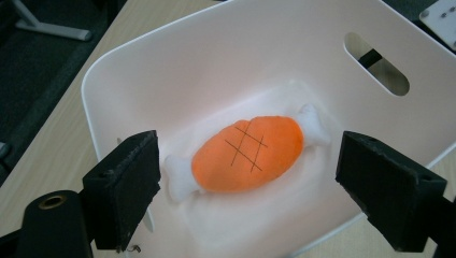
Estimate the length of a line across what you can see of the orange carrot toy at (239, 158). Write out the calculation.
Physical size ≈ 18.5 cm
Edges: (170, 193), (317, 119)
Size in pixels = sqrt((317 - 170)^2 + (193 - 119)^2) = 165 px
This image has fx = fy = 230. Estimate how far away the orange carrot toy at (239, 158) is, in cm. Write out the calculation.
Distance = focal length * physical size / size in pixels = 230 * 18.5 / 165 = 25.8 cm
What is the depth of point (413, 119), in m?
0.212
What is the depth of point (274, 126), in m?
0.258
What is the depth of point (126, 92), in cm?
22.0
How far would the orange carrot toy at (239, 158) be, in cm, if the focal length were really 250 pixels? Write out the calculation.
Distance = focal length * physical size / size in pixels = 250 * 18.5 / 165 = 28.0 cm
